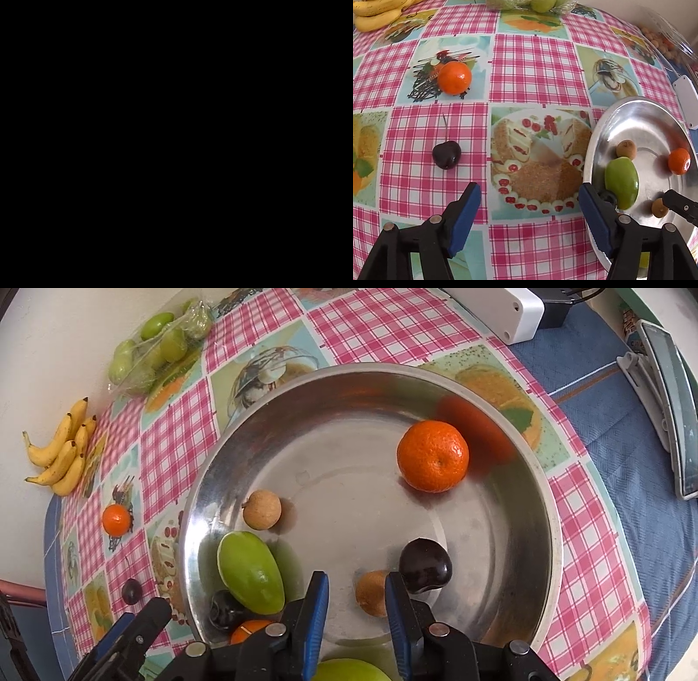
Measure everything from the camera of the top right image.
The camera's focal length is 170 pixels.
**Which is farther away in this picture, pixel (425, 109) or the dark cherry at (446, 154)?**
pixel (425, 109)

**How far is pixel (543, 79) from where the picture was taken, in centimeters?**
20.7

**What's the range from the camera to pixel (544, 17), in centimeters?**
26.0

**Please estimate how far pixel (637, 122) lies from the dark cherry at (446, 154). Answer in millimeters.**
235

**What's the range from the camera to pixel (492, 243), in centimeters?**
13.6

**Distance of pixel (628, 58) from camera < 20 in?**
yes

